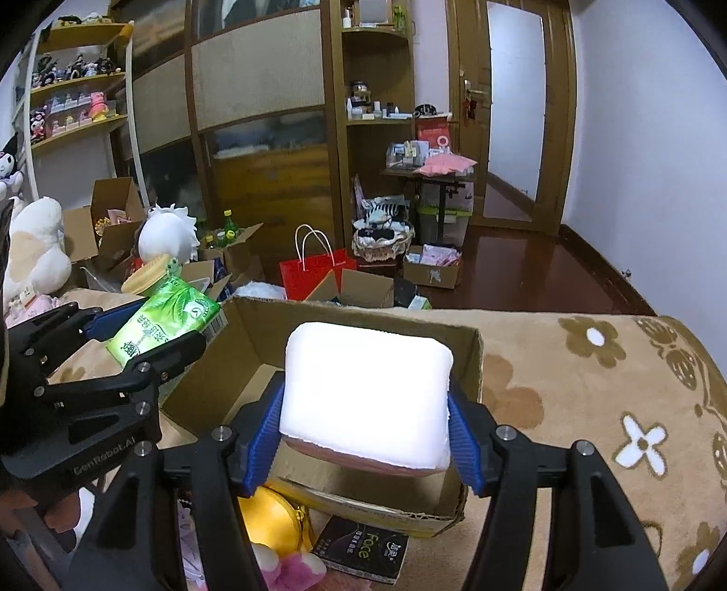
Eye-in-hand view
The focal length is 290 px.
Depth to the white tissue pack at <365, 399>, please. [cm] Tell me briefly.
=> 9.9 cm, roughly.
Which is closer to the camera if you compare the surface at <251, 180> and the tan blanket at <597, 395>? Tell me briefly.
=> The tan blanket at <597, 395>.
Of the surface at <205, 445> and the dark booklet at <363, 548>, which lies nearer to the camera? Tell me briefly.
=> Pretty sure it's the surface at <205, 445>.
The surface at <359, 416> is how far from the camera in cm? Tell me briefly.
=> 9.5 cm from the camera.
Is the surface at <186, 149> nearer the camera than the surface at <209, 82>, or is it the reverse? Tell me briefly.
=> Looks like the surface at <209, 82>.
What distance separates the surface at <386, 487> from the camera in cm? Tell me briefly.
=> Estimated at 20.6 cm.
